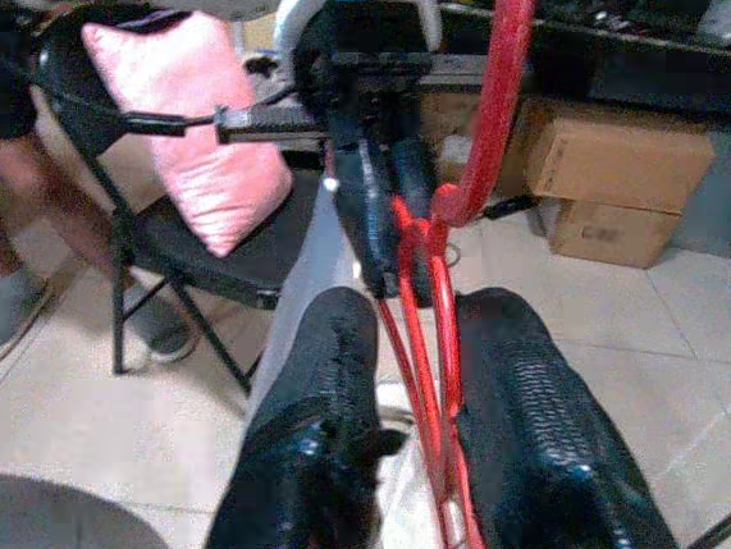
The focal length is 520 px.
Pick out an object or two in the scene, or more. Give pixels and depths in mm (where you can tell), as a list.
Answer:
- hanger wires [494, 99]
- pink cushion [213, 182]: 886 mm

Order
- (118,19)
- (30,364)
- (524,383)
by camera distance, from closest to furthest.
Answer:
(524,383), (118,19), (30,364)

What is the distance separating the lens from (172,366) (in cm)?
113.1

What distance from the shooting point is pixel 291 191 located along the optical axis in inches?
40.87

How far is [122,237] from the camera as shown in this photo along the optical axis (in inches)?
35.12

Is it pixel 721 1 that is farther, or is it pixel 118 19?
pixel 721 1

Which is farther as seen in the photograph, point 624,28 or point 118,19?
point 624,28

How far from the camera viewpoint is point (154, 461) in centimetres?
97.3

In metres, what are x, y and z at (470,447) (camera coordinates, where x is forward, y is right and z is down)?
(0.075, 0.015, 0.025)

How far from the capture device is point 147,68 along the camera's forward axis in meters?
0.798

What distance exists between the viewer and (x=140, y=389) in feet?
3.556

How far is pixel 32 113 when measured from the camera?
0.884m

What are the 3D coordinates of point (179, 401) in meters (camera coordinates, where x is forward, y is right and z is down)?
(1.068, -0.382, 0.261)

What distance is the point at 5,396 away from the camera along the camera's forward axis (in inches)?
41.96

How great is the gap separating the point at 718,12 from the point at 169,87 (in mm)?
1221

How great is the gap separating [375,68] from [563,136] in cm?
125.3

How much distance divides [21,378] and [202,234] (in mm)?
562

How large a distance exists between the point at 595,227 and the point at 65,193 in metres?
1.267
